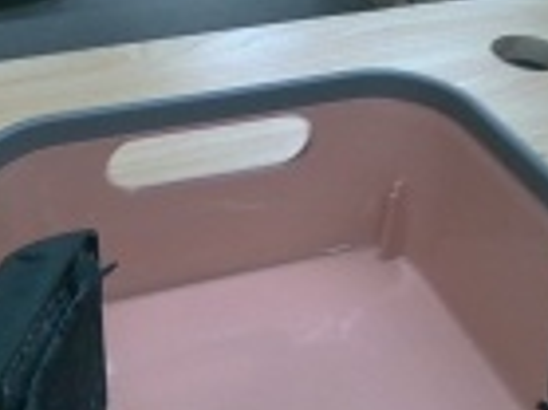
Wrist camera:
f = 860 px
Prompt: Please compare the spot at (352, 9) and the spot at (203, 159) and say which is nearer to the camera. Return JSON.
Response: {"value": "spot at (203, 159)"}

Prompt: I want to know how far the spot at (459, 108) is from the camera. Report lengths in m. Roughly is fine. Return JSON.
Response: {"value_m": 0.34}

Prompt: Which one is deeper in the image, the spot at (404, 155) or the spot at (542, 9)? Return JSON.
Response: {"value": "spot at (542, 9)"}

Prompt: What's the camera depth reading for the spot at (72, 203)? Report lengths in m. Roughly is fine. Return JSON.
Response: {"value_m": 0.32}

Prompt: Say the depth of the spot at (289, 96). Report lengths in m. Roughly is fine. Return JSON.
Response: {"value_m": 0.34}

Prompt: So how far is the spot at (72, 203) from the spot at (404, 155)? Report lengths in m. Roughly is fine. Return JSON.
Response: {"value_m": 0.14}

